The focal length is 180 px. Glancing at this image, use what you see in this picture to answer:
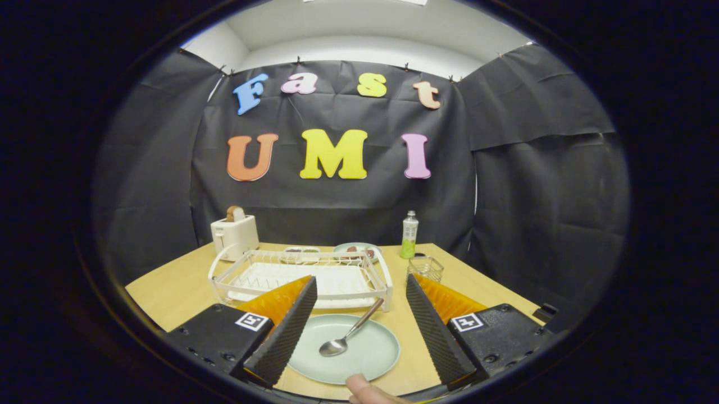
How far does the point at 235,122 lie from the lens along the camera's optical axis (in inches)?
28.98

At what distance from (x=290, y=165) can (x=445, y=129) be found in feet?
3.048

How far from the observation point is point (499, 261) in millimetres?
738

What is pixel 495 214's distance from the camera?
2.666ft

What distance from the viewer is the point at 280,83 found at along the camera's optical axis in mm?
758

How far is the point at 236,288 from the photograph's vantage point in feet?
0.892

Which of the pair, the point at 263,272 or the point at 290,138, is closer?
the point at 263,272

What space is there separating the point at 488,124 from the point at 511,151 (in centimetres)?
24.9

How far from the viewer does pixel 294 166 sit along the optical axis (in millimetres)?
843

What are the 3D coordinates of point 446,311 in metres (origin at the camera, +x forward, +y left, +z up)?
(0.080, -0.048, -0.070)

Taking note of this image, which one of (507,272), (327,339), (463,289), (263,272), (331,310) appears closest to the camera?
(327,339)

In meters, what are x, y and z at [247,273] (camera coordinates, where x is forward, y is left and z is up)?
(0.430, 0.356, -0.234)

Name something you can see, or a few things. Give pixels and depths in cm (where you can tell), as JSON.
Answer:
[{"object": "small wire basket", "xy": [425, 268]}, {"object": "white wire dish rack", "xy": [341, 280]}, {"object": "metal spoon", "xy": [347, 336], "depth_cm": 23.5}, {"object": "pale green plate", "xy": [367, 350]}, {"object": "small dish", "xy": [300, 251]}, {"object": "wooden table", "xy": [180, 286]}]

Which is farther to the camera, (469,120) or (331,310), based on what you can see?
(469,120)

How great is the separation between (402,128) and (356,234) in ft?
2.365

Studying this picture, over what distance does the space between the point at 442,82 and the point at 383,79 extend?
48.7 cm

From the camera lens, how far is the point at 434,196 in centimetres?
97.2

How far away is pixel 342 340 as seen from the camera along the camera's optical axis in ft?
0.741
